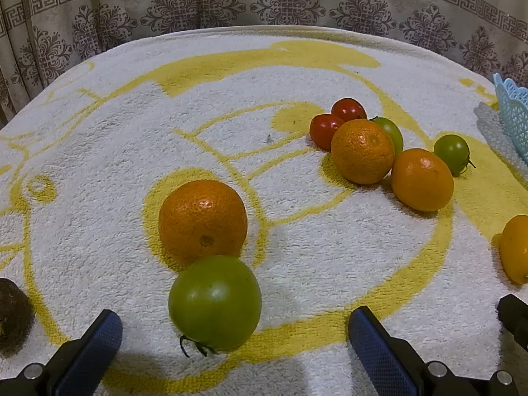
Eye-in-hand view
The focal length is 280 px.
Input: Scanning the image column by column from left to right, which do you reach first, the green tomato at [215, 300] or the orange at [422, 183]?
Output: the green tomato
Input: The orange at [422, 183] lands on which side, left or right, if the image is flipped side-to-side?
Output: left
Input: Which of the dark fruit at [4, 328] or the green tomato at [215, 300] does not have the other one to its left, from the camera's view?
Output: the dark fruit
